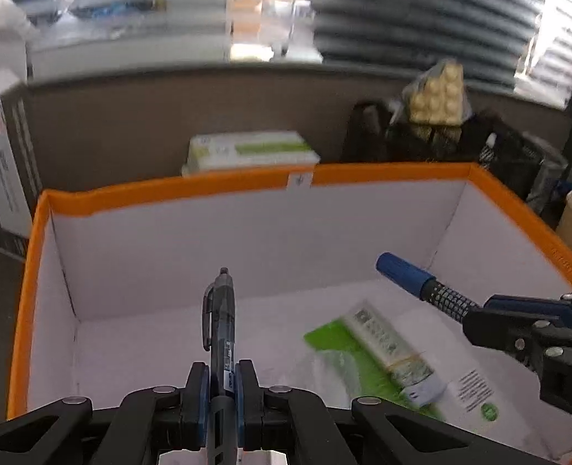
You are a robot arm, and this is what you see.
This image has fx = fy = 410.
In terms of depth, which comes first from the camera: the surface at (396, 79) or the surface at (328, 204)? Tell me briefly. The surface at (328, 204) is closer.
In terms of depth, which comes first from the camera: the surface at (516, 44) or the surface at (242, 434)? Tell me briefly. The surface at (242, 434) is closer.
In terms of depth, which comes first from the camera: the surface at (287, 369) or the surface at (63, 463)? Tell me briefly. The surface at (63, 463) is closer.
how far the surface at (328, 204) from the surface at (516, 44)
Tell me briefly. Straight line: 350 mm.
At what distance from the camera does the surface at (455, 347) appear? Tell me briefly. The surface at (455, 347) sits about 278 mm away.
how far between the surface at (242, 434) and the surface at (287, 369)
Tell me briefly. About 162 mm.
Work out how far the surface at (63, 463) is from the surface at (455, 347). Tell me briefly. Best guess: 278 mm.
